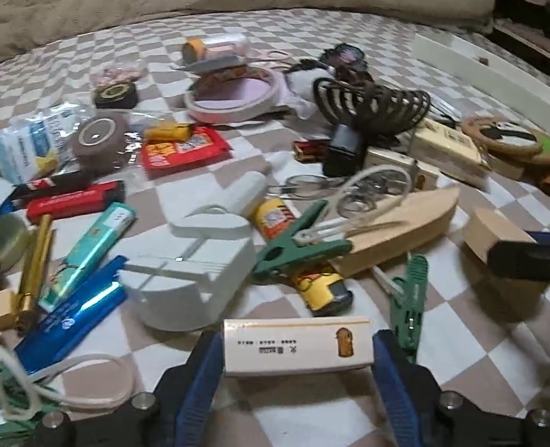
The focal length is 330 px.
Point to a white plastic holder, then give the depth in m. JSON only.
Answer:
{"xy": [192, 268], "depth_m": 0.125}

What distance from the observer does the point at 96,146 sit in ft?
0.69

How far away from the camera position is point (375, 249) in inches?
6.23

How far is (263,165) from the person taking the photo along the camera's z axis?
22.2 cm

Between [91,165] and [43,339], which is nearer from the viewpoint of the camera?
[43,339]

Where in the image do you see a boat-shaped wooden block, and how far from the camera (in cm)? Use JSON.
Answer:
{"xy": [403, 231], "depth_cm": 16.2}

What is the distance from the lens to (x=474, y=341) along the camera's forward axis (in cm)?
13.8

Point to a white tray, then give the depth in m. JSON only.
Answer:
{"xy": [482, 73], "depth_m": 0.449}

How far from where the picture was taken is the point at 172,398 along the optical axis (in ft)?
0.25

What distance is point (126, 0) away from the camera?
1.889 ft

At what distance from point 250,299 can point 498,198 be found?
0.740 ft

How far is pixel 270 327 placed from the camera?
0.11 metres

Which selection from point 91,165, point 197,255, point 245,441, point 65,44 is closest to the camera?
point 245,441

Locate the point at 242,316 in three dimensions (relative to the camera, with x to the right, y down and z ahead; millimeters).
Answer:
(-15, 43, 146)

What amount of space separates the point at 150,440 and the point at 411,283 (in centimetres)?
13.4

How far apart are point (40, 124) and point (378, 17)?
92.5cm

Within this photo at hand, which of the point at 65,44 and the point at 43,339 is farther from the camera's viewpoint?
the point at 65,44

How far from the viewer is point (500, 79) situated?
1.410 feet

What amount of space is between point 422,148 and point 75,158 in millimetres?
274

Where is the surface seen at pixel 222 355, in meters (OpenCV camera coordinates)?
(-0.019, 0.045, 0.104)
